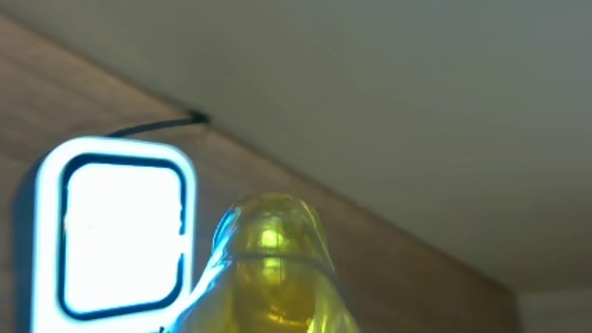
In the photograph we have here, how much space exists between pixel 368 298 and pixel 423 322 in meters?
0.111

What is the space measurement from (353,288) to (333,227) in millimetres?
69

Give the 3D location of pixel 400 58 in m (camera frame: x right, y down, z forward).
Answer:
(0.072, -0.075, 0.324)

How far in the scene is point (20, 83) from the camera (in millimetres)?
296

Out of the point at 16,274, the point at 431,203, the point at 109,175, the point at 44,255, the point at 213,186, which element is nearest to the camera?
the point at 44,255

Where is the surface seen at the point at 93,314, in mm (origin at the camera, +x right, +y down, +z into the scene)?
(-103, 75, 220)

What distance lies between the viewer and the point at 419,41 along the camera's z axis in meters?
0.309

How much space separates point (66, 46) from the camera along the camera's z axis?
330mm

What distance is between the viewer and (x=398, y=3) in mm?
284

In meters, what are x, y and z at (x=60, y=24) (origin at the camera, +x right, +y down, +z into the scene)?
(-0.165, -0.100, 0.310)

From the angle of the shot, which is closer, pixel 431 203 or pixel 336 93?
pixel 336 93

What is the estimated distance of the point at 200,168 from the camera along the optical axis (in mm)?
387

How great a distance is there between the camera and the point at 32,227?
0.206 m

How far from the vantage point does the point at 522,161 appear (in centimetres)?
42.8

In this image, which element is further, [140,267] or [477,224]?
[477,224]

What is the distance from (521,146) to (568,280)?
399mm

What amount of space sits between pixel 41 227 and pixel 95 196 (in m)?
0.030

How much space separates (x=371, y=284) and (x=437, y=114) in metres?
0.224

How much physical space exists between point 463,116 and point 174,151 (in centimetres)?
23.9

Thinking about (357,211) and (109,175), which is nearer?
(109,175)

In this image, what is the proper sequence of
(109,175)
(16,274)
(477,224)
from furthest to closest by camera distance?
1. (477,224)
2. (16,274)
3. (109,175)

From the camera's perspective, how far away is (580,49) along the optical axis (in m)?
0.308

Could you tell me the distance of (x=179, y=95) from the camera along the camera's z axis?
37.4cm
